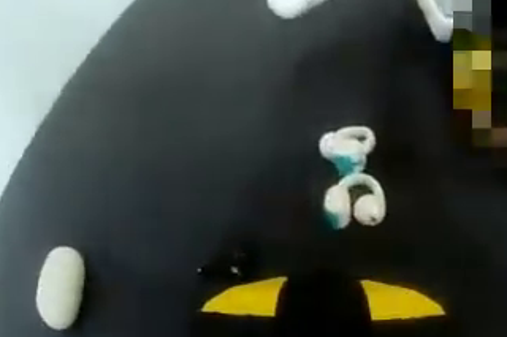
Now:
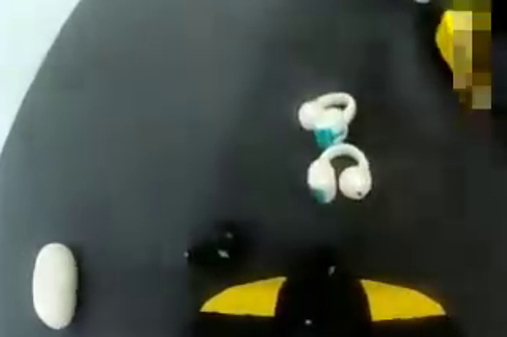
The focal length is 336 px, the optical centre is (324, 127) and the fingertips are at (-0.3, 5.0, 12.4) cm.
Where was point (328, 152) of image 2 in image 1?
[346, 181]
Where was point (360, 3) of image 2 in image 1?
[384, 43]
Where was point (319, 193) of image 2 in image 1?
[334, 218]
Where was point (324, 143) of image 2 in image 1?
[342, 171]
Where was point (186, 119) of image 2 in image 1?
[207, 141]
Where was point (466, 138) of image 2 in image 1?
[478, 173]
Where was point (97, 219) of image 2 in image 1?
[109, 228]
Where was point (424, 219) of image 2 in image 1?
[434, 246]
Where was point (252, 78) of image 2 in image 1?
[276, 108]
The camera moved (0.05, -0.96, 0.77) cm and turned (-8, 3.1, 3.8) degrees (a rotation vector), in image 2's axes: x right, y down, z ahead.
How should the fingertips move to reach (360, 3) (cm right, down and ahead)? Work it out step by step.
In image 1: (384, 43)
Lens distortion: too large to triangulate
Estimated depth ≈ 20.7 cm
Right of the camera ≈ 2.3 cm
Down from the camera ≈ -8.0 cm
From the fingertips = (right, down, depth) - fingertips = (2.3, -8.0, 20.7) - (-0.3, 5.0, 12.4) = (2.6, -13.0, 8.3) cm
Between the fingers? no
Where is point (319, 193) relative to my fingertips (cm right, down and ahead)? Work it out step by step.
In image 1: (334, 218)
Lens distortion: small
Without the rotation = (334, 218) rotated by (8, -3.1, -3.8) degrees = (320, 169)
Shift in y = 169 - 193 = -24 px
Pixels from centre = 169 - 127 = 42 px
Depth = (focal length * move down - pixels from centre * move ahead) / shift = (336 * (-0.96) - 42 * 0.77) / (-24) = (-322.56 - 32.34) / (-24) = -354.9 / (-24) = 14.8 cm
Right of the camera = (x - centre x) * depth / focal length = (319 - 324) * 14.8 / 336 = -0.2 cm
Down from the camera = (y - centre y) * depth / focal length = (193 - 127) * 14.8 / 336 = 2.9 cm
From the fingertips = (right, down, depth) - fingertips = (-0.2, 2.9, 14.8) - (-0.3, 5.0, 12.4) = (0.1, -2.1, 2.4) cm
Between the fingers? no
